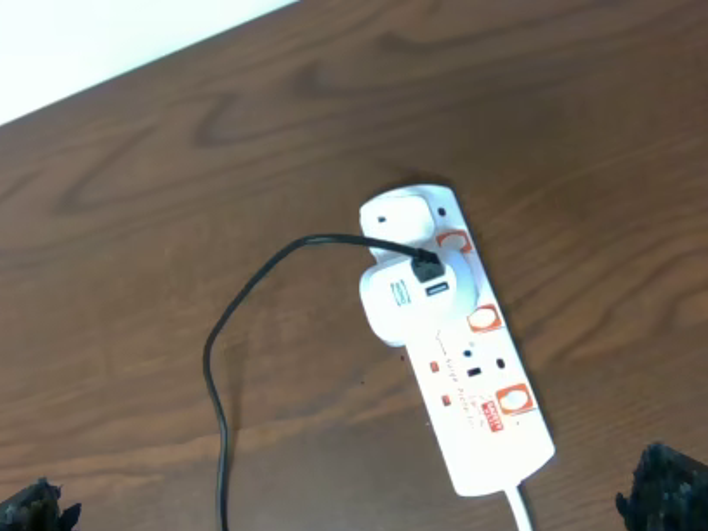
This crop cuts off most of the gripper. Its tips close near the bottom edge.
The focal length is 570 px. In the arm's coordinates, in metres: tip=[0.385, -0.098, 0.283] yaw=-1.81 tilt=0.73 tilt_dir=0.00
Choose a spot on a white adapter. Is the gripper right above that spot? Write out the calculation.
White adapter: pixel (432, 314)
Spot straight below the gripper: (420, 484)
Error right in the picture ~ 0.014 m
Error up in the picture ~ 0.098 m
Picture right, in the arm's axes = (cos(yaw), sin(yaw)) = (cos(-1.81), sin(-1.81)) = (-0.237, -0.972)
Picture up, in the arm's axes = (-sin(yaw), cos(yaw)) = (0.972, -0.237)
Move = error right * picture right + error up * picture up = 0.014 * (-0.237, -0.972) + 0.098 * (0.972, -0.237) = (0.092, -0.037) m
Goal = tip + move = (0.385, -0.098) + (0.092, -0.037) = (0.477, -0.135) m
Length of the move = sqrt(0.092**2 + (-0.037)**2) = 0.099 m
Lined up (within 0.02 m)? 0.099 >= 0.02, so no
